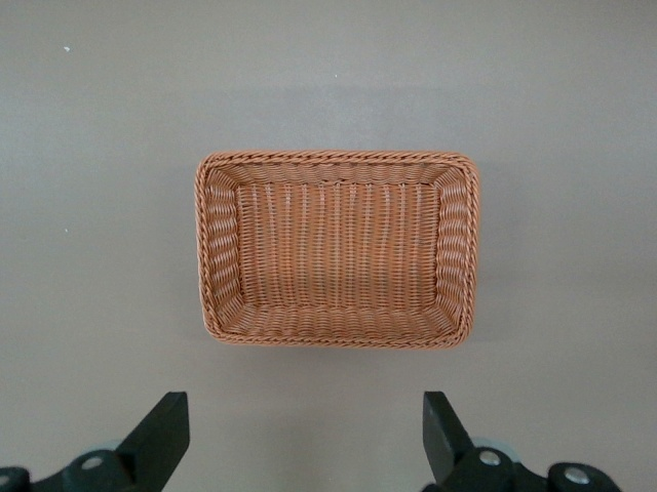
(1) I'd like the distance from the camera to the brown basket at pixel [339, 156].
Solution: I'd estimate 18.7 in.
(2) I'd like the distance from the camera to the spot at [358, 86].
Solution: I'd estimate 20.4 in.
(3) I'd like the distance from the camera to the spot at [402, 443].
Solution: I'd estimate 23.4 in.
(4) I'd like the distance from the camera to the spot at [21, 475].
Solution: I'd estimate 3.8 in.
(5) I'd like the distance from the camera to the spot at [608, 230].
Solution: I'd estimate 20.9 in.
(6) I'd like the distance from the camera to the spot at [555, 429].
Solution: I'd estimate 22.8 in.
